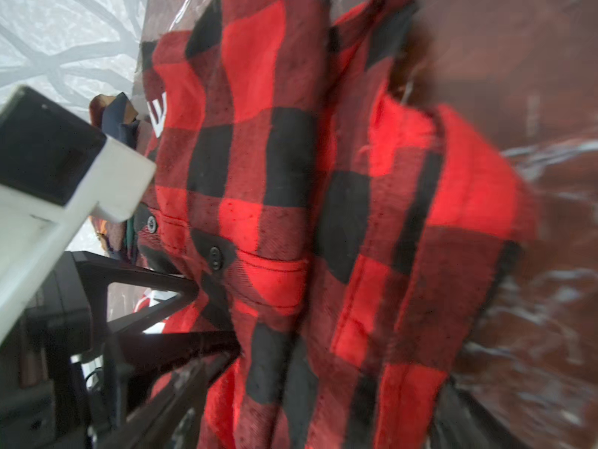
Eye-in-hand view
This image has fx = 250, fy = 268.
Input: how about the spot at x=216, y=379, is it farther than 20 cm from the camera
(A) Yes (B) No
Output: B
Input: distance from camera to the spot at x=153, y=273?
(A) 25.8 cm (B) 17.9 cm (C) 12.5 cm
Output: B
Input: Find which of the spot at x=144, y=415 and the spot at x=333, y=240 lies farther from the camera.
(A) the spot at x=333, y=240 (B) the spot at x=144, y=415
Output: A
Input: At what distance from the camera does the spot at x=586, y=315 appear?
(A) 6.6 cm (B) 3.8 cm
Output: A
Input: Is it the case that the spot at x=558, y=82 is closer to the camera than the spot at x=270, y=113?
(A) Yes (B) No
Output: A
